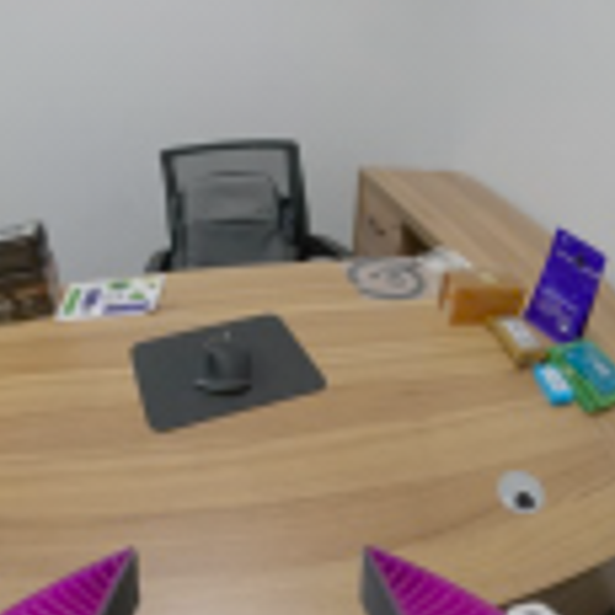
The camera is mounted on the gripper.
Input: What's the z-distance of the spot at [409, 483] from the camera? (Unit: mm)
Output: 524
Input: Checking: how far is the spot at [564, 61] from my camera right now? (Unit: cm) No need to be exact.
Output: 110
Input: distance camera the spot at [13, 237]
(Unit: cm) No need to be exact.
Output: 70
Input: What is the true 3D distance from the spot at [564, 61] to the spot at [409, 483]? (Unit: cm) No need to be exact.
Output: 133
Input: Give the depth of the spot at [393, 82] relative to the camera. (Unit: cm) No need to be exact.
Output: 188
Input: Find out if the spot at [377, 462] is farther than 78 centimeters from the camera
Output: no
